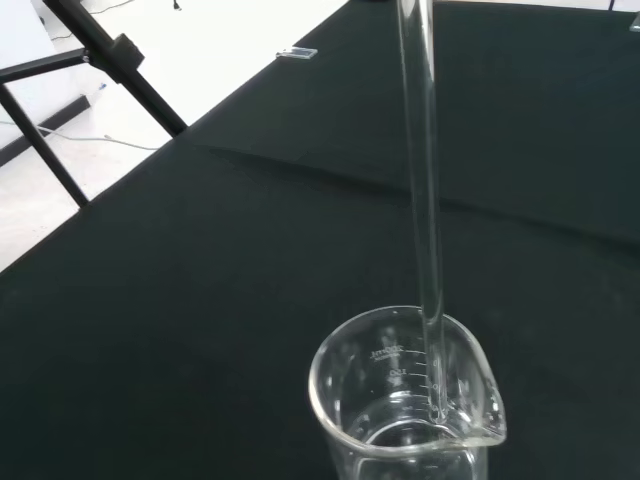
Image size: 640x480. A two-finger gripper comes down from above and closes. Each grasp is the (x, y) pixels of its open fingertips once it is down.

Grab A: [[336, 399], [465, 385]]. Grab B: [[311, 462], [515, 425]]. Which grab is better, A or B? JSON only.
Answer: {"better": "B", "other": "too_narrow"}

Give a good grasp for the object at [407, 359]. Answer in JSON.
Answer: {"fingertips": [[297, 433], [516, 400]]}

